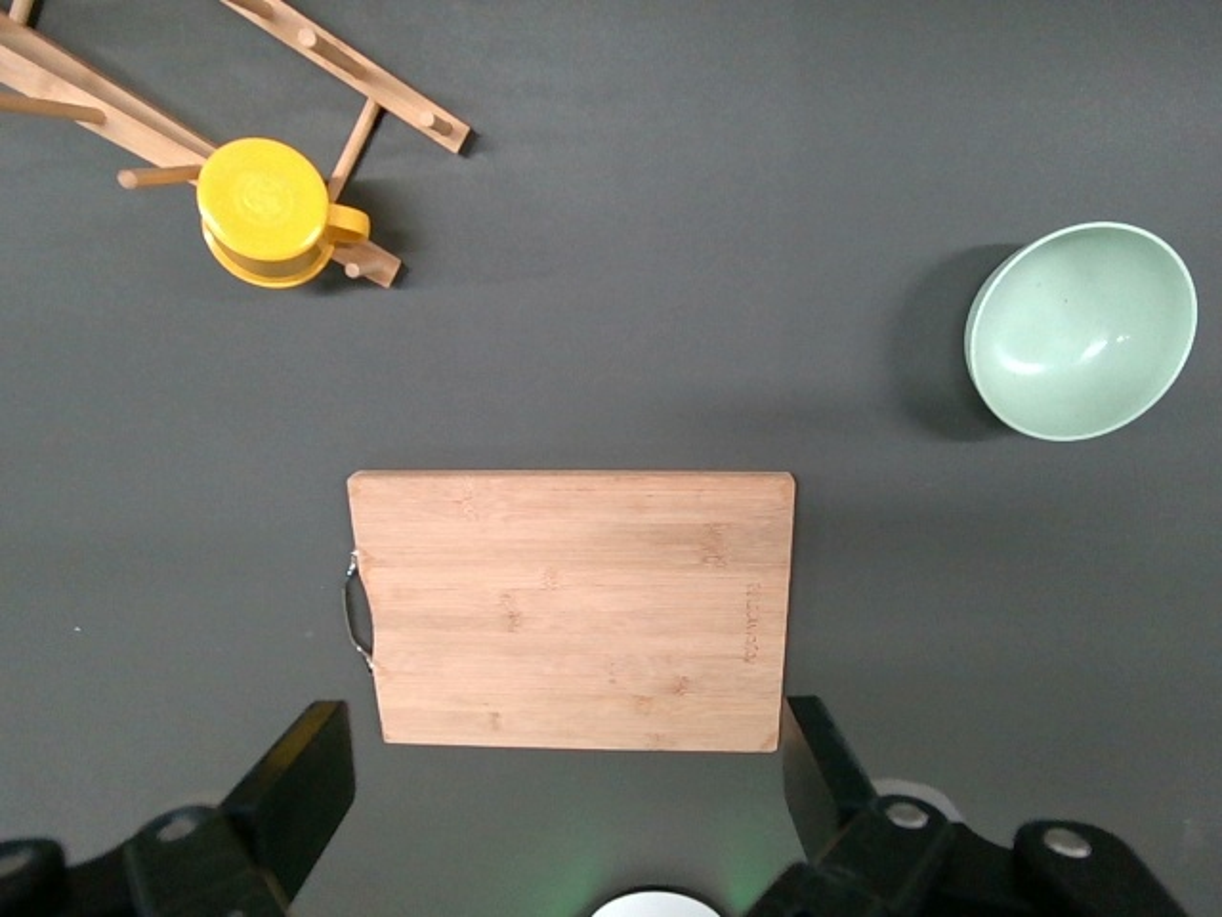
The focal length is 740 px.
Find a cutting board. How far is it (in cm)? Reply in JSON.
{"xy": [558, 610], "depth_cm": 57.4}
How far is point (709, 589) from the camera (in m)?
0.56
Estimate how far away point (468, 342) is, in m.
0.53
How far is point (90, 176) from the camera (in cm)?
50.9
